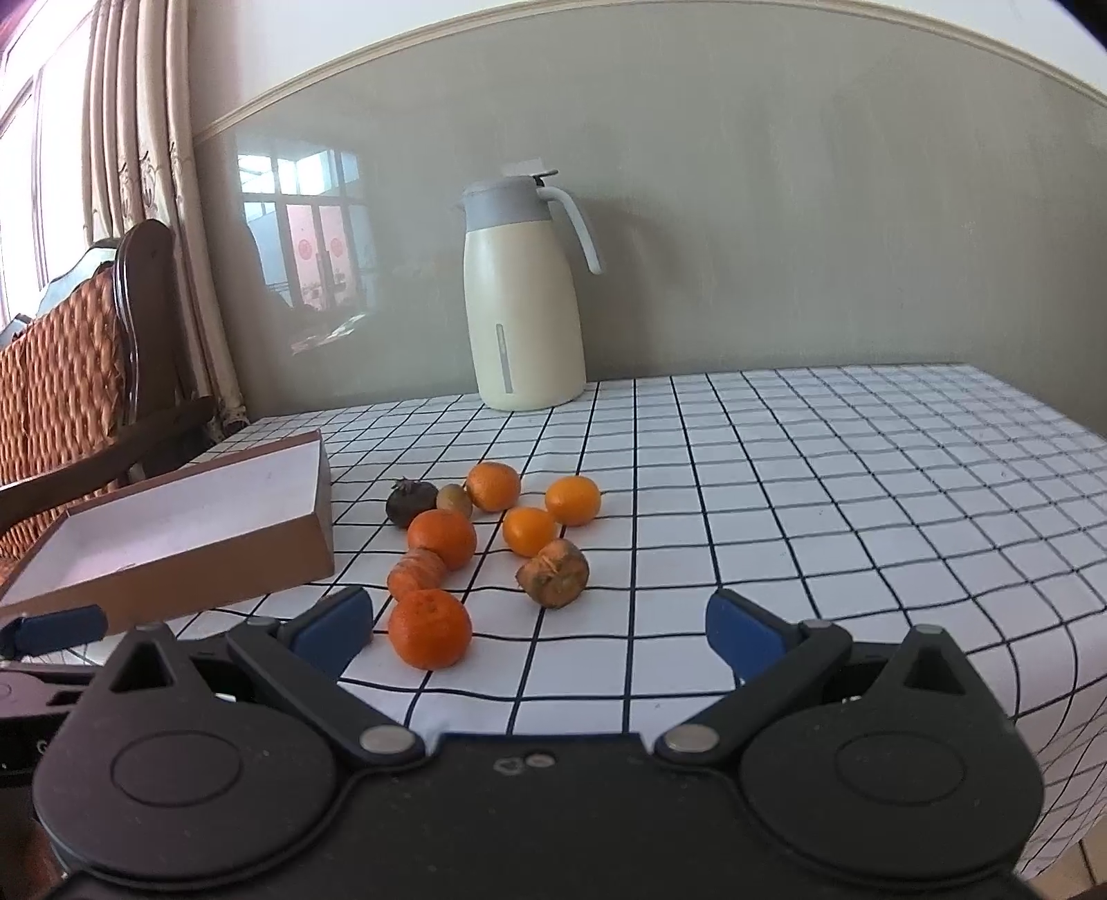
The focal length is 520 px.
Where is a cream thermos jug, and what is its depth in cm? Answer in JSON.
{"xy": [520, 298], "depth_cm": 54.7}
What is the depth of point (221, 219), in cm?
69.1
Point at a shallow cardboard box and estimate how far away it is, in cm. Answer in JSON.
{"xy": [213, 557], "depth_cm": 28.3}
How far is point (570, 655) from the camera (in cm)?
23.1
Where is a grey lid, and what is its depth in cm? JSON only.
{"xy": [501, 201], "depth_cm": 51.3}
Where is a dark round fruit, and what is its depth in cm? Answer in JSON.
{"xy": [409, 498], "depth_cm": 36.7}
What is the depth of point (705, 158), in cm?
55.9
